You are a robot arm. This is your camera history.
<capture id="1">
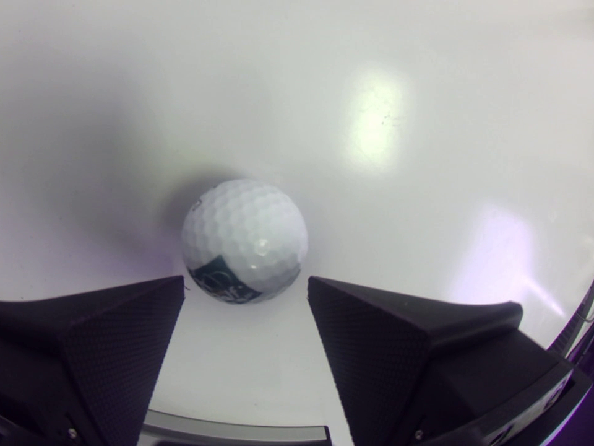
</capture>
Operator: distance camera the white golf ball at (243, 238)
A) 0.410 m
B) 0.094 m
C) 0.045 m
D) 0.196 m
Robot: B
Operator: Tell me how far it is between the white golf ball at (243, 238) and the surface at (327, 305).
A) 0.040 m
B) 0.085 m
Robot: A
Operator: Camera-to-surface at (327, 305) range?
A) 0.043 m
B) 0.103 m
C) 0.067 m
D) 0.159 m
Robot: B
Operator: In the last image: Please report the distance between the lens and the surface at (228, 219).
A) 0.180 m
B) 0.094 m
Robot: B
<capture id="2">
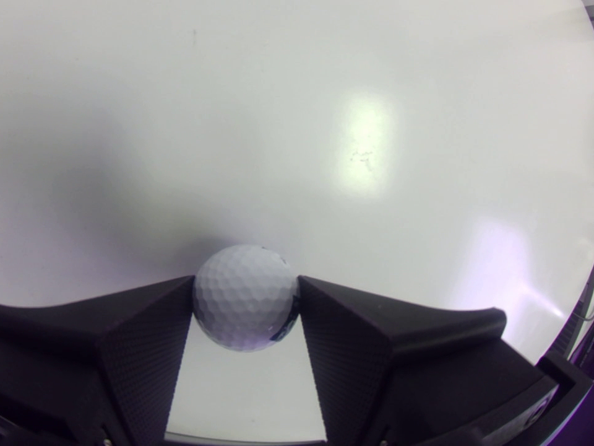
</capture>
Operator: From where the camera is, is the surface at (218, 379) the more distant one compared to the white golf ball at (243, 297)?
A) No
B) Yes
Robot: B
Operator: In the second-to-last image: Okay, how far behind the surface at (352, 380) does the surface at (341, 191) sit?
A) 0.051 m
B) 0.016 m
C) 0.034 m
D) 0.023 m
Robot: C
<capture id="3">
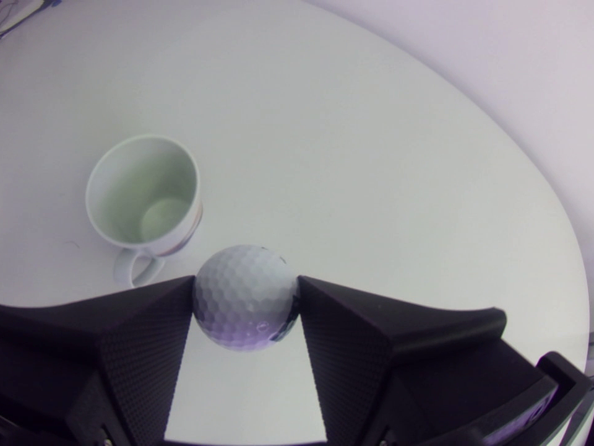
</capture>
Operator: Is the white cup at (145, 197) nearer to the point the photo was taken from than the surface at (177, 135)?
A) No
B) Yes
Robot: B
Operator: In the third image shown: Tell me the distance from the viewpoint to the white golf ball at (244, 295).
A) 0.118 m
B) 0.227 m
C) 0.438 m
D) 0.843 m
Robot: A
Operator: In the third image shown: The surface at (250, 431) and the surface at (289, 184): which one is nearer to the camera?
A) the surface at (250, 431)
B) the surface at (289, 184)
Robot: A
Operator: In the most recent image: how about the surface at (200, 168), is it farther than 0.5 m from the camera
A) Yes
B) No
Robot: B
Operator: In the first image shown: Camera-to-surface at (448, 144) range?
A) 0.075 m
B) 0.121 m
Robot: B
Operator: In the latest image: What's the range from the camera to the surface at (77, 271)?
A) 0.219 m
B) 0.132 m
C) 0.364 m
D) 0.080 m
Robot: A
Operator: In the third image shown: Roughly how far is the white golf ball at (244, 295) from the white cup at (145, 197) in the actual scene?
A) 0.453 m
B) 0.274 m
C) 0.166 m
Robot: C
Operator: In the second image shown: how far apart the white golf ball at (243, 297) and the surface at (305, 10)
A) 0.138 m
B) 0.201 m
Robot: A
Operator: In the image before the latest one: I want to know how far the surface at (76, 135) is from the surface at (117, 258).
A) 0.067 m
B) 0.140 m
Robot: A
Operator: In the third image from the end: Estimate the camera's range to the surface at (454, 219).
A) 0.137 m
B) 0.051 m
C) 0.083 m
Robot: A
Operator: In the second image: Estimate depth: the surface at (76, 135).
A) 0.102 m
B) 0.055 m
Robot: A
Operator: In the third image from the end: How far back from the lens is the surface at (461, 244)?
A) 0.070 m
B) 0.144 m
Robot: B
